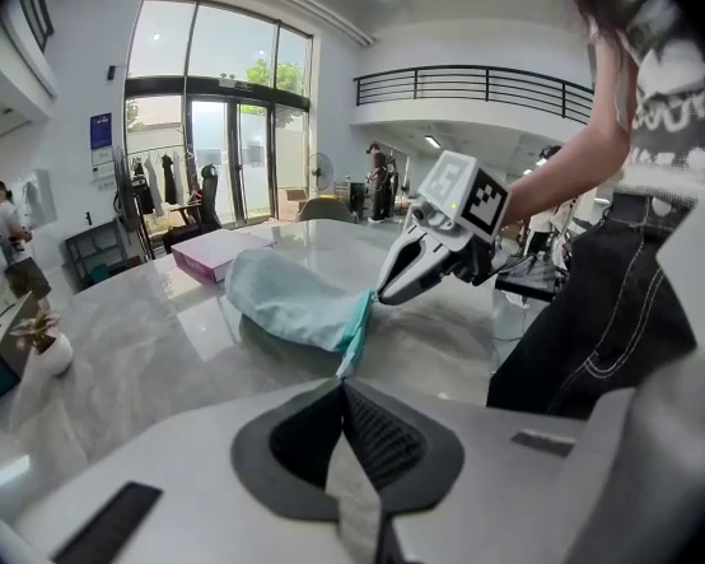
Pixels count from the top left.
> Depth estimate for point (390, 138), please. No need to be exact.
4.58 meters
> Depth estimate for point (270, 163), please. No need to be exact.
3.12 meters
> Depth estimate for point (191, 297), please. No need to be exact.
0.25 meters
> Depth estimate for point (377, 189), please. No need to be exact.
3.82 meters
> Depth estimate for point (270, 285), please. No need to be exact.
0.19 meters
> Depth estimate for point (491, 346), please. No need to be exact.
0.22 meters
